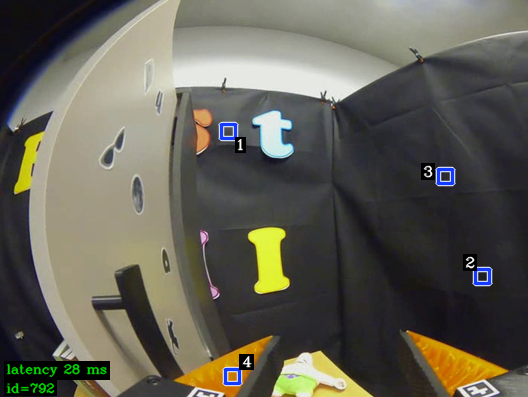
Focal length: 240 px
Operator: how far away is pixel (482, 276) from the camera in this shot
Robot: About 49.4 centimetres.
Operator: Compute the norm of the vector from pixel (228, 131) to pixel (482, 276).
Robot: About 136.6 centimetres.
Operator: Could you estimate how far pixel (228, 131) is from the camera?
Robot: About 128.4 centimetres.
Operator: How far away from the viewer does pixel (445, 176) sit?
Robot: About 69.2 centimetres.
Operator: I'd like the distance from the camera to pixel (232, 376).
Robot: About 8.7 centimetres.
